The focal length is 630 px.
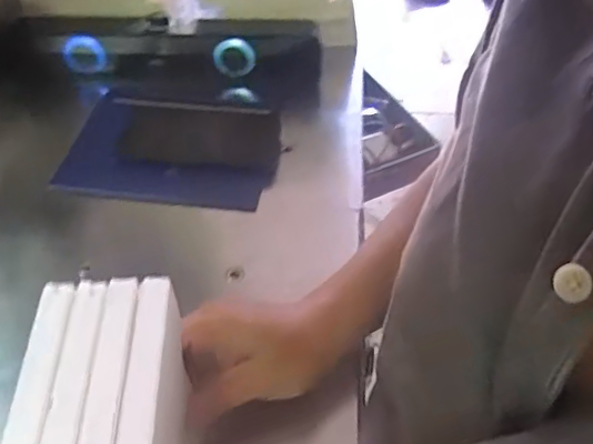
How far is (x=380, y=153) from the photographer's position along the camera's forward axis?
2.802ft

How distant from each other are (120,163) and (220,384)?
293 millimetres

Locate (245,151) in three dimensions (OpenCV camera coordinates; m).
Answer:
(-0.052, -0.073, 0.651)

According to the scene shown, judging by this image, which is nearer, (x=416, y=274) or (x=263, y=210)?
(x=416, y=274)

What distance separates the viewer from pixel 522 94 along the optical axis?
24.7 cm

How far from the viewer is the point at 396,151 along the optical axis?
33.77 inches

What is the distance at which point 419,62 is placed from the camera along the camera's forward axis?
78.04 inches

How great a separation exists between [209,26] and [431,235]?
21.15 inches

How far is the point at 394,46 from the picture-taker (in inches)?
80.39

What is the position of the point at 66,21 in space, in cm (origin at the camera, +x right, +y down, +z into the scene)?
(-27.1, -23.6, 73.8)

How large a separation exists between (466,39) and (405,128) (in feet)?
4.19

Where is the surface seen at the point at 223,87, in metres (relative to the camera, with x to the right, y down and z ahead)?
(-0.084, -0.155, 0.723)

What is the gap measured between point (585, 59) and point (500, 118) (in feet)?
0.13

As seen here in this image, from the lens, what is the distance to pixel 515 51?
25.3cm

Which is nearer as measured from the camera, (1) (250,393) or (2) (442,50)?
(1) (250,393)

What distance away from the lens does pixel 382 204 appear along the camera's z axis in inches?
35.25

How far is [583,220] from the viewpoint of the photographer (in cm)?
19.8

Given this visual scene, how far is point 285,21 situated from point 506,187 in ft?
1.81

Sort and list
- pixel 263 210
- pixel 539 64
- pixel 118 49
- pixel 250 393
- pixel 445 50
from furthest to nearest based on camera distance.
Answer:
pixel 445 50
pixel 118 49
pixel 263 210
pixel 250 393
pixel 539 64

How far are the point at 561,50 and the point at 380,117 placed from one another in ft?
2.15

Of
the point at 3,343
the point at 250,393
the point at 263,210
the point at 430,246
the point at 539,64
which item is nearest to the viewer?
the point at 539,64

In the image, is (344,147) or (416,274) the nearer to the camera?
(416,274)

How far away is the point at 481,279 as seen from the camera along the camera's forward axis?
240 millimetres
